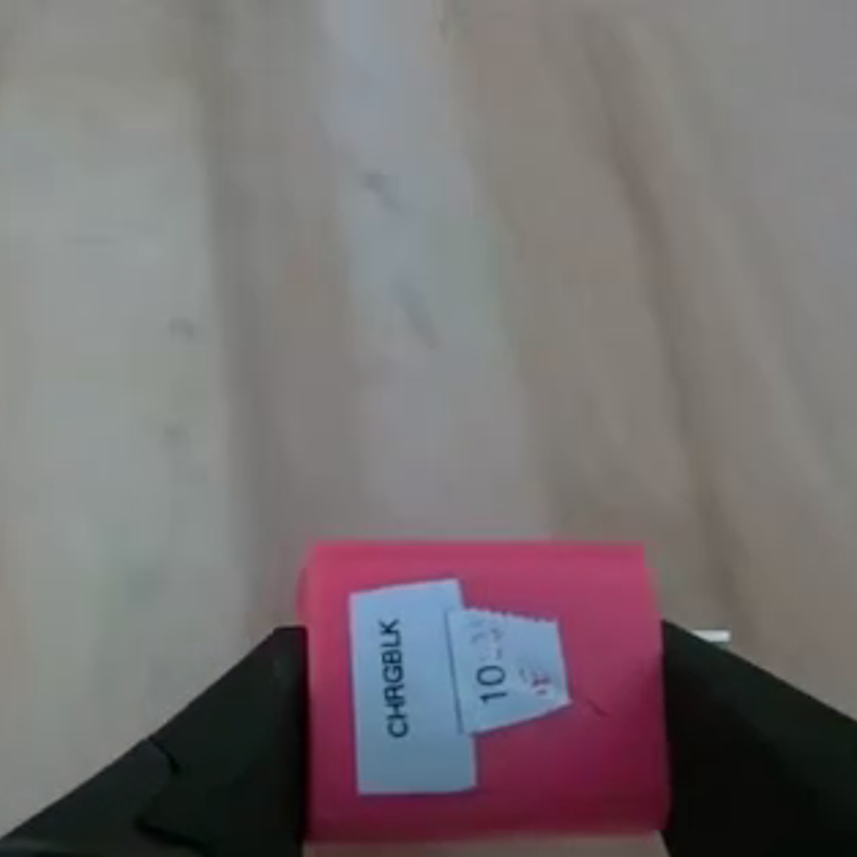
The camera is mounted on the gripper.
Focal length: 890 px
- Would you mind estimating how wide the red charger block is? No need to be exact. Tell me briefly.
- A gripper closing on the red charger block needs an opening of about 4 centimeters.
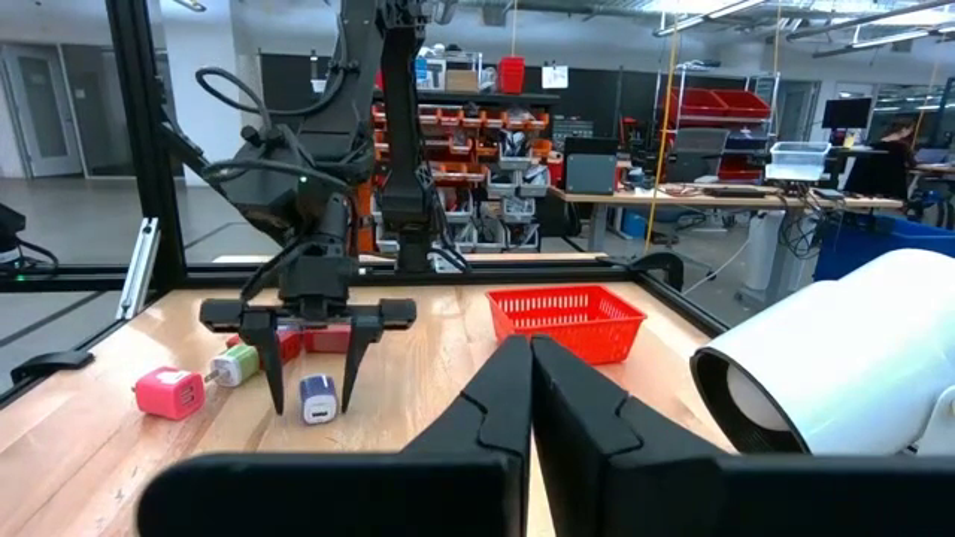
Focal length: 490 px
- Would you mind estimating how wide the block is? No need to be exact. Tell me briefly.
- A gripper closing on the block needs an opening of about 3 centimeters.
